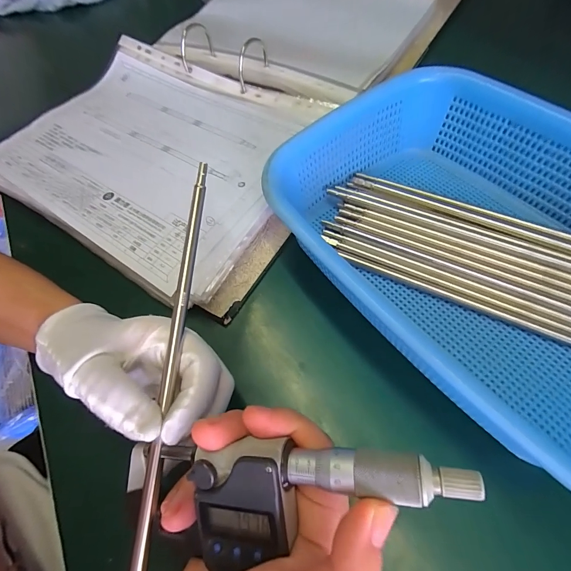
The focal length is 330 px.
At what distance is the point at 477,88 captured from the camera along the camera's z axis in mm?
267

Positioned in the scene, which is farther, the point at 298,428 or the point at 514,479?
the point at 514,479

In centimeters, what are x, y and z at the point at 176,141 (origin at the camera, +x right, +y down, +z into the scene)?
(-11.3, -15.0, 34.3)

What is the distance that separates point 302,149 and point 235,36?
0.925 feet

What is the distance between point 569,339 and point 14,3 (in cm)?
86.3

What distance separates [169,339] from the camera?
0.19 metres

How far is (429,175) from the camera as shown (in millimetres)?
337

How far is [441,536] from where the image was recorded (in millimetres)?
235

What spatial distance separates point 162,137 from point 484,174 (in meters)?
0.32

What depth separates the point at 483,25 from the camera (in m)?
0.48

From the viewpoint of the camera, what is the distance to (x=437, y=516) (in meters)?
0.24

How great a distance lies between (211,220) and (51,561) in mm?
271

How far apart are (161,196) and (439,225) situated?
24.4cm

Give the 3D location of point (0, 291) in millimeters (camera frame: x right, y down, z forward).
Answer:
(-203, 4, 235)

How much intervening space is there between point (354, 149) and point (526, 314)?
0.19 meters

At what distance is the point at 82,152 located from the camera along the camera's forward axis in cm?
34.1

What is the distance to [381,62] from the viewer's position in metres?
0.37

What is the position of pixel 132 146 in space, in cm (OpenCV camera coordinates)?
(-16.0, -14.7, 34.6)

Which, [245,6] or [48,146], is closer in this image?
[48,146]

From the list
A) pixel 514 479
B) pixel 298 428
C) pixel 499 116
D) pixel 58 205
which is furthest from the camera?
pixel 58 205

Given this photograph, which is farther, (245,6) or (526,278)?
(245,6)

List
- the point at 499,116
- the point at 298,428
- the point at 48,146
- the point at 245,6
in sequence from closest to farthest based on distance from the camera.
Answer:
the point at 298,428, the point at 499,116, the point at 48,146, the point at 245,6

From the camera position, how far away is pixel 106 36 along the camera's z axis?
2.196 ft
